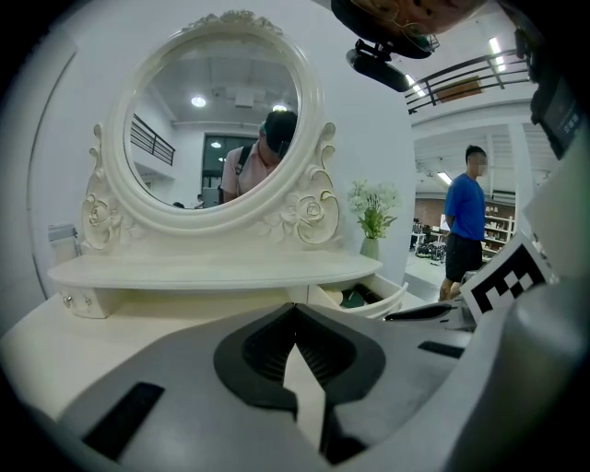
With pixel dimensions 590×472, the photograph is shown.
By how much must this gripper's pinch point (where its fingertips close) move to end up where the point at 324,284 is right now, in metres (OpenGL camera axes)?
(0.044, -0.030, -0.118)

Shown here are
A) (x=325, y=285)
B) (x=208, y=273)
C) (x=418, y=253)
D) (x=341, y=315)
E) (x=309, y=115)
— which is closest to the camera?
(x=341, y=315)

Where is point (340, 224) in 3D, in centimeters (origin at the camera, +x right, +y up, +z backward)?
(12.3, 3.0, -35.1)

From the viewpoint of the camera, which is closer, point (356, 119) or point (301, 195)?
point (301, 195)

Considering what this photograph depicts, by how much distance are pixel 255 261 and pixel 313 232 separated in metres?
0.157

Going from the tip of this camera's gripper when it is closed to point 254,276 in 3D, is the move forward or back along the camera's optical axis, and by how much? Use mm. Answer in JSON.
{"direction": "forward", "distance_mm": 88}

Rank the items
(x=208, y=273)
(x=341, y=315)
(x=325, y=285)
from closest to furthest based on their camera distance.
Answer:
(x=341, y=315) < (x=208, y=273) < (x=325, y=285)

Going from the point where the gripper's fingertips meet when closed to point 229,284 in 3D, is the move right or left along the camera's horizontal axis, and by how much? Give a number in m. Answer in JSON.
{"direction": "left", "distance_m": 0.097}

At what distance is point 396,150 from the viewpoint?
45.8 cm

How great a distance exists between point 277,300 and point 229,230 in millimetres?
176

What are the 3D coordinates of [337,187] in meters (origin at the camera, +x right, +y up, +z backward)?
(0.123, 0.135, -0.366)

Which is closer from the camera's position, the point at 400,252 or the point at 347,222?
the point at 347,222

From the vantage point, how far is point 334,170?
13.83 inches

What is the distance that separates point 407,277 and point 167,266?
3.357 meters

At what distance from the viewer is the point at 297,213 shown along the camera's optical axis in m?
0.306

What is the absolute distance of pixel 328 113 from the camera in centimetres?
31.5

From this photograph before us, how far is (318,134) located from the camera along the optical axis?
27.9 cm

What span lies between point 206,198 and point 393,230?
0.661m

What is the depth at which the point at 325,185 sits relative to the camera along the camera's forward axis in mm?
321

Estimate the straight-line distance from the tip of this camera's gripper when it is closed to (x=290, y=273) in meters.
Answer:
0.104

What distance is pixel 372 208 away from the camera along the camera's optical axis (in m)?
0.280

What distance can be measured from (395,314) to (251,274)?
22.0 centimetres

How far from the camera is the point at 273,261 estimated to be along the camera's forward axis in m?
0.264

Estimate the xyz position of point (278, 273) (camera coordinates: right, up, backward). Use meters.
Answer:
(-0.023, -0.058, -0.211)

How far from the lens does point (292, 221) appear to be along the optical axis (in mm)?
310

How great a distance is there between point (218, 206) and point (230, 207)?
22 millimetres
